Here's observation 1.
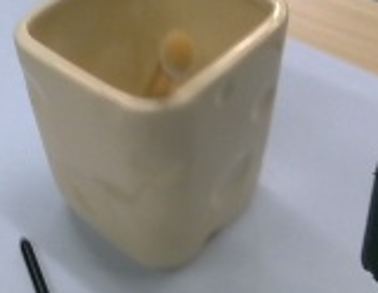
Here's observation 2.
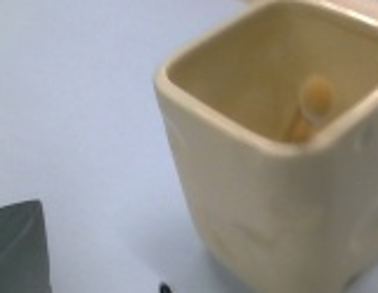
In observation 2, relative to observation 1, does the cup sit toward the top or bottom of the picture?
Bottom
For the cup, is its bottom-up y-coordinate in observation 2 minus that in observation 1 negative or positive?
Negative
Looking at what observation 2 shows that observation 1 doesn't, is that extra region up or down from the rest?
Up
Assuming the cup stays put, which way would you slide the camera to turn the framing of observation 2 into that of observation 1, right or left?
Right
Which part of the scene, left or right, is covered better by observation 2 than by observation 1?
Left
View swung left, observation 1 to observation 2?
Yes
